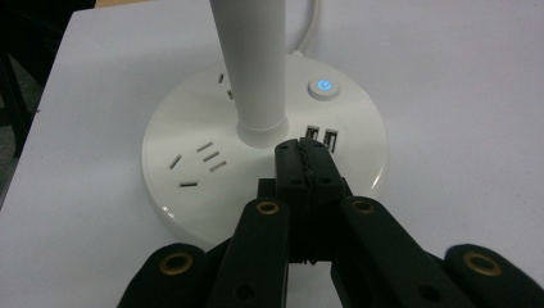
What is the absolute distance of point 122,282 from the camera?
0.411 ft

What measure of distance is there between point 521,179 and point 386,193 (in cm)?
7.2

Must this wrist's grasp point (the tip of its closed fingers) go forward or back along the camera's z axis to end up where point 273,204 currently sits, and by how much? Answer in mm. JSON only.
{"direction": "back", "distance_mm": 41}

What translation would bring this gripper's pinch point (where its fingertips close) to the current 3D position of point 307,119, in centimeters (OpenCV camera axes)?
(0.7, -2.4, 2.1)

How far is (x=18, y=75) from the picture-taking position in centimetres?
131.4

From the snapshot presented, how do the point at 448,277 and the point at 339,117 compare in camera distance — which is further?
the point at 339,117

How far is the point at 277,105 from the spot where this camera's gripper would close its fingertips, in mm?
28

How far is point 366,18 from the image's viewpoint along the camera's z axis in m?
0.231

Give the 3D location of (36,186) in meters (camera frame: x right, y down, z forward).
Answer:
(-0.134, 0.018, 0.157)

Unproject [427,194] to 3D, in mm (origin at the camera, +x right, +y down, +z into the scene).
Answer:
(80, 21, 142)

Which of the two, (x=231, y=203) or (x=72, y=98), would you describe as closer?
(x=231, y=203)

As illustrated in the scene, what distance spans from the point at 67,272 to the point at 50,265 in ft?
0.034

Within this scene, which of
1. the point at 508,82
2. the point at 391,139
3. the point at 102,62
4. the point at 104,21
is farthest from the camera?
the point at 104,21

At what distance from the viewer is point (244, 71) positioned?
9.6 cm

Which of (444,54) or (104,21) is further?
(104,21)

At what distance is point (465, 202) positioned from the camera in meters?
0.139

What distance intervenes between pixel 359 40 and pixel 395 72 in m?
0.042

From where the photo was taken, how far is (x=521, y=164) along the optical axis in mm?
149

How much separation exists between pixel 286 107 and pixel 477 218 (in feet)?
0.353

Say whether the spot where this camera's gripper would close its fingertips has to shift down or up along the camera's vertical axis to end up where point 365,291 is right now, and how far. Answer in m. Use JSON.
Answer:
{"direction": "down", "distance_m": 0.023}

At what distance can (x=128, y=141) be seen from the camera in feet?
0.561

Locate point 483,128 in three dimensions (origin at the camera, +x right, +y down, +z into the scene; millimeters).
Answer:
(125, -15, 163)

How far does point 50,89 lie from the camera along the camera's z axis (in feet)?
0.662

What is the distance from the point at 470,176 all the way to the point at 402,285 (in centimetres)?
12.9

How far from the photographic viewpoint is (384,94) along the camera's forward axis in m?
0.182

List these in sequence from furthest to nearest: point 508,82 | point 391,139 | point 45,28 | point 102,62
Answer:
point 45,28 → point 102,62 → point 508,82 → point 391,139

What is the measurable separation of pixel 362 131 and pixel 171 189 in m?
0.090
